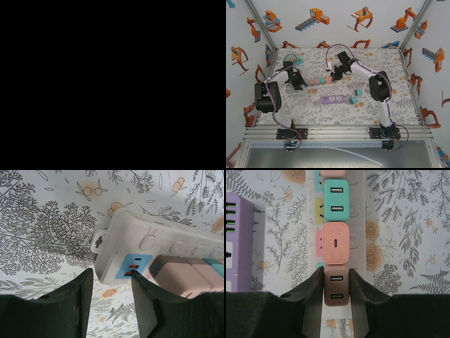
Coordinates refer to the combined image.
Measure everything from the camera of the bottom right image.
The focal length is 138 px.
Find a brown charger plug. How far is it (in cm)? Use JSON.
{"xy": [336, 289], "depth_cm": 13.1}
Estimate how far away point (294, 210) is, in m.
0.205
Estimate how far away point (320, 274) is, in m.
0.121
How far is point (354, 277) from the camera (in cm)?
11.4
